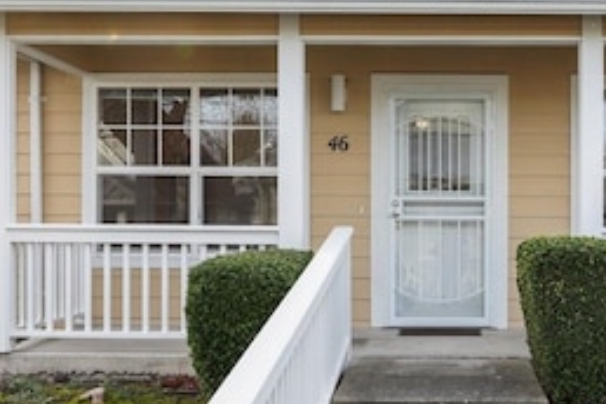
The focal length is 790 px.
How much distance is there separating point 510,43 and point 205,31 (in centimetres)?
235

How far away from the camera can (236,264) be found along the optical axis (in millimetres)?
5183

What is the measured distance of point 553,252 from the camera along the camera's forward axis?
485 centimetres

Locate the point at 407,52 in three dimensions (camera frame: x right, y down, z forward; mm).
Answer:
(955, -1363, 7042)

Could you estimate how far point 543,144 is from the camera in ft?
23.0

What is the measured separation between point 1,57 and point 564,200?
4.86m

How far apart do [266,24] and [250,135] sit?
5.35 feet

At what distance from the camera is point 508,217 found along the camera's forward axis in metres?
7.07

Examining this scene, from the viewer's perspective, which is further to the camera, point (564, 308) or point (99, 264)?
point (99, 264)

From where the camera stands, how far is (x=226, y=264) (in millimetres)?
5181

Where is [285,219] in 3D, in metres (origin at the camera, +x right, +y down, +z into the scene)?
(-0.11, 0.12, 6.22)

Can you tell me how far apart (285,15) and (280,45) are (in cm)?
24

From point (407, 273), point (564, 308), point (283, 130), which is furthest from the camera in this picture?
point (407, 273)

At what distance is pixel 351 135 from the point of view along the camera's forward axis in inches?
287

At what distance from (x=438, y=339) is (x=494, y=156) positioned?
1.71 meters

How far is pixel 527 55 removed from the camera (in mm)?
6919

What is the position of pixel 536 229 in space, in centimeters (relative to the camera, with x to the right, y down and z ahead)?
(215, 25, 708)

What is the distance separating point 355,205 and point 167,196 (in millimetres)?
1783

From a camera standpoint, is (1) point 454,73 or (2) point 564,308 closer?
(2) point 564,308

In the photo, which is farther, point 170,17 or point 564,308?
point 170,17

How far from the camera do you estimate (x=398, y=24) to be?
5.92m

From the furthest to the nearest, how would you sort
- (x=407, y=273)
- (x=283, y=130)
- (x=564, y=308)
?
(x=407, y=273)
(x=283, y=130)
(x=564, y=308)

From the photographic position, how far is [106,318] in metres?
6.49
